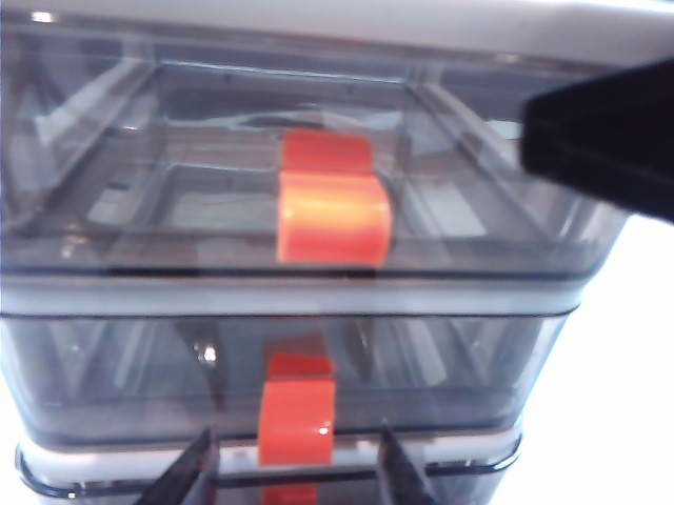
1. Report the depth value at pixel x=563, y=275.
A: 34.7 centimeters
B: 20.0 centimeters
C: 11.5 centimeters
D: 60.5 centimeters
C
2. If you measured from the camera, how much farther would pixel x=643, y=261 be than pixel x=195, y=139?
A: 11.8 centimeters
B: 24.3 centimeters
B
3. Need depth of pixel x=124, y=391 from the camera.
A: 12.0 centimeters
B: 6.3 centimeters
A
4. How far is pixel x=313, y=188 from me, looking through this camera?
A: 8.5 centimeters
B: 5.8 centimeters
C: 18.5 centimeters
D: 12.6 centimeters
A
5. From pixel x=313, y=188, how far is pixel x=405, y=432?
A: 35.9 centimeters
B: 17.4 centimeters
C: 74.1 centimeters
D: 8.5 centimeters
D
